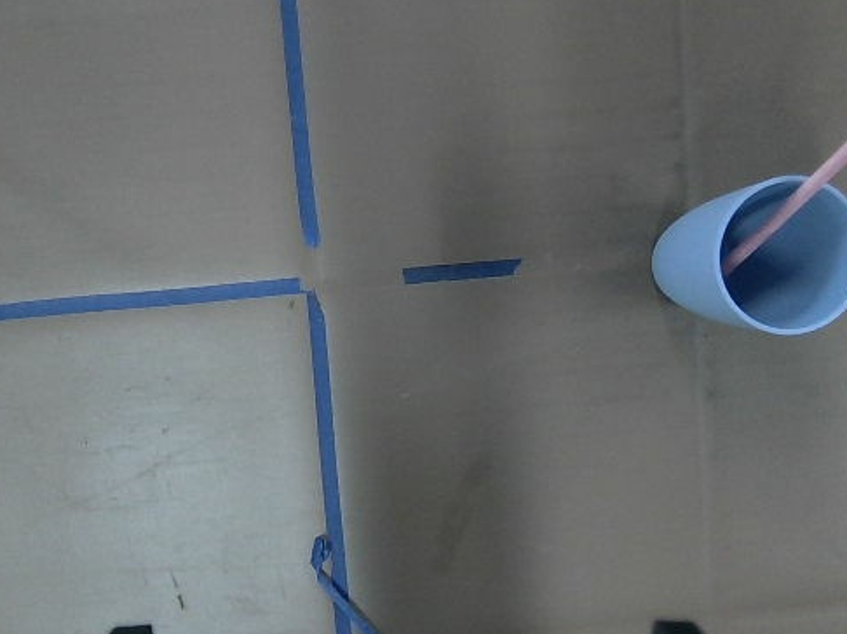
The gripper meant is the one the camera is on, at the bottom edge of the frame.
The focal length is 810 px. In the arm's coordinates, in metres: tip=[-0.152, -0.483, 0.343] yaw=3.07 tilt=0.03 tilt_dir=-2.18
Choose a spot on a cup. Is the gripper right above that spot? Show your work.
Cup: at (806, 274)
Where the gripper would land: (355, 392)
Error right in the picture ≈ 0.244 m
Error up in the picture ≈ 0.070 m
Picture right, in the arm's axes = (cos(yaw), sin(yaw)) = (cos(3.07), sin(3.07)) = (-0.997, 0.072)
Picture up, in the arm's axes = (-sin(yaw), cos(yaw)) = (-0.072, -0.997)
Move = error right × picture right + error up × picture up = 0.244 × (-0.997, 0.072) + 0.070 × (-0.072, -0.997) = (-0.248, -0.052) m
Goal = tip + move = (-0.152, -0.483) + (-0.248, -0.052) = (-0.400, -0.535) m
Distance to move = √((-0.248)² + (-0.052)²) = 0.253 m
Lined up (within 0.02 m)? 0.253 ≥ 0.02, so no
